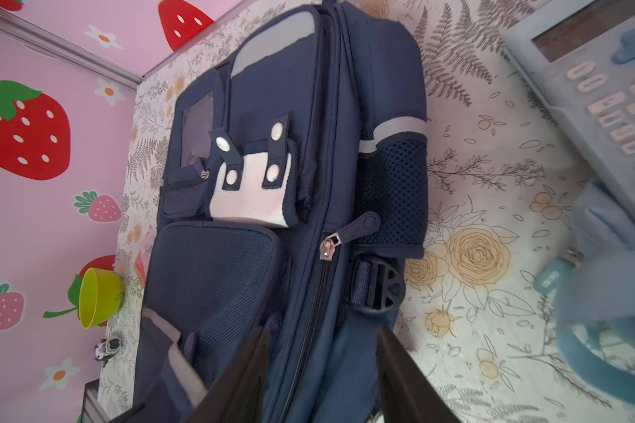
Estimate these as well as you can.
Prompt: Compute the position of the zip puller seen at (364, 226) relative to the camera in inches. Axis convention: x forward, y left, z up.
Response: [6.1, -1.1, -0.5]

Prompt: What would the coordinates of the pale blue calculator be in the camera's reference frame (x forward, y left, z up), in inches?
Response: [5.4, -6.1, 3.4]

